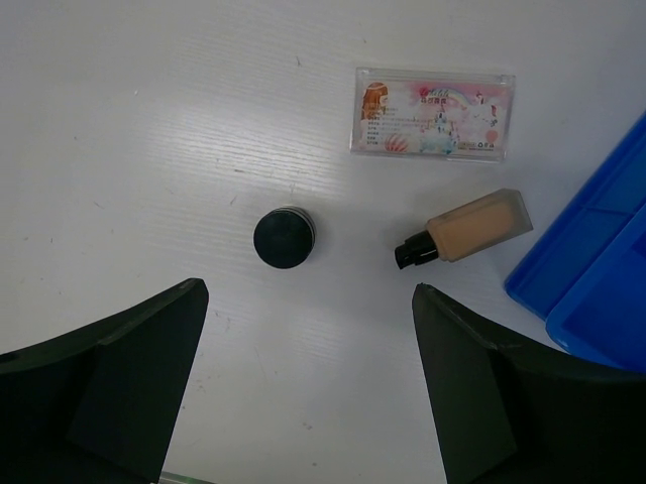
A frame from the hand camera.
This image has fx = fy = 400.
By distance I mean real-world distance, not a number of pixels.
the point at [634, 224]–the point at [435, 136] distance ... 14.1 centimeters
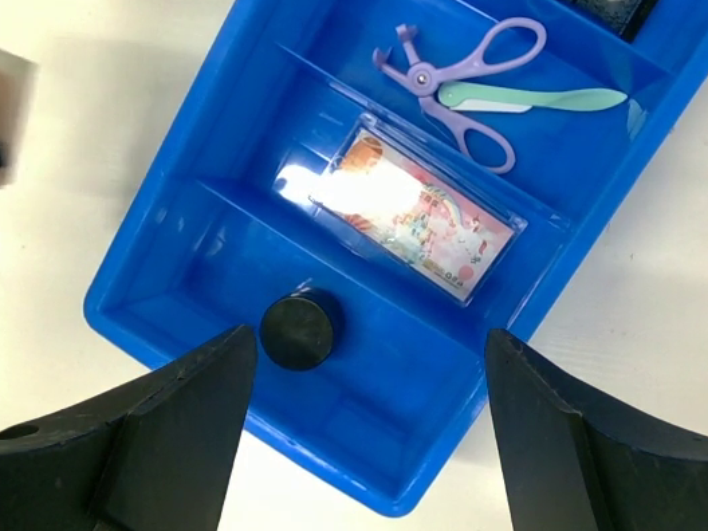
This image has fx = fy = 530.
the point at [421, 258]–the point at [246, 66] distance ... 13.9 centimeters
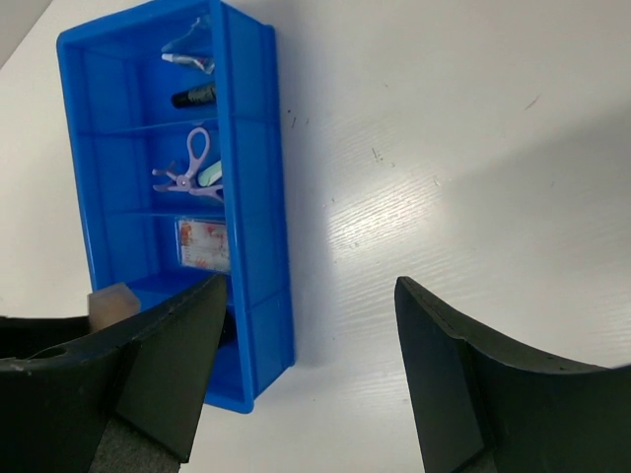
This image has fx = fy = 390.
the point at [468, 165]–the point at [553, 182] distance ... 6.0 centimeters
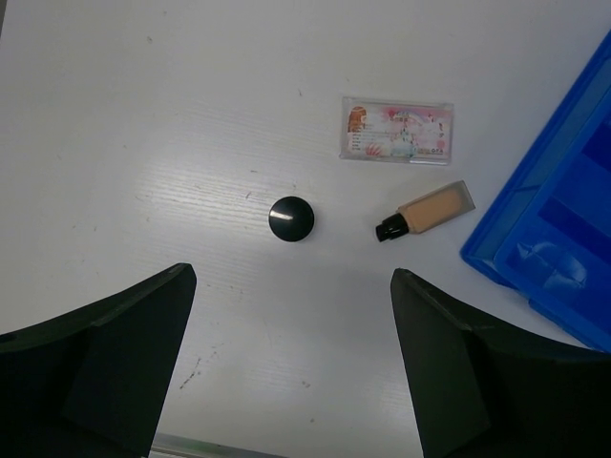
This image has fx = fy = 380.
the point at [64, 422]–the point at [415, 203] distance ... 34.7 centimeters
